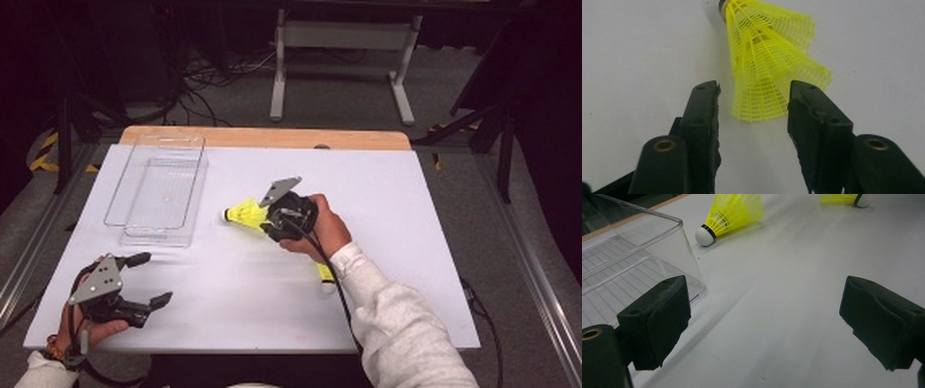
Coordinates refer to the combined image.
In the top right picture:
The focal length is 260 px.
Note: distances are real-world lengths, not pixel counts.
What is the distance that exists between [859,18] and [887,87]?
0.240ft

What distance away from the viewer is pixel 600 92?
0.558ft

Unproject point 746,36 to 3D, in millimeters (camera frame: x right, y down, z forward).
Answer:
(-4, -39, 169)

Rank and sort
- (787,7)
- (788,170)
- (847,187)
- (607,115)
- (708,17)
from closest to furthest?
1. (847,187)
2. (607,115)
3. (788,170)
4. (708,17)
5. (787,7)

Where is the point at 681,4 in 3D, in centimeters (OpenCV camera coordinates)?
(-6.0, -7.8, 21.1)

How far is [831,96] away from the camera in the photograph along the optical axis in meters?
0.220

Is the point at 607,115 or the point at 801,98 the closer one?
the point at 801,98

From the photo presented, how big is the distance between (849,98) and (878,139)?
0.514 ft

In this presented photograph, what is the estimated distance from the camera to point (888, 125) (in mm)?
226

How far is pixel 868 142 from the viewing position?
0.242 feet

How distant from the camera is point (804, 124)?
8.7 centimetres

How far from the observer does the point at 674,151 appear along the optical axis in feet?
0.216

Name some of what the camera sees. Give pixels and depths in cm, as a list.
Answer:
- yellow shuttlecock (766, 57): 16.5 cm

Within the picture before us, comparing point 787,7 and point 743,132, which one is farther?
point 787,7

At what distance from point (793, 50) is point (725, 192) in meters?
0.102

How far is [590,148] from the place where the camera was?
0.517 ft

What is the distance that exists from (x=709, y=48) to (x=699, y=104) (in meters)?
0.127

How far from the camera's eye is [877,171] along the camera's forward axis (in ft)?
0.205
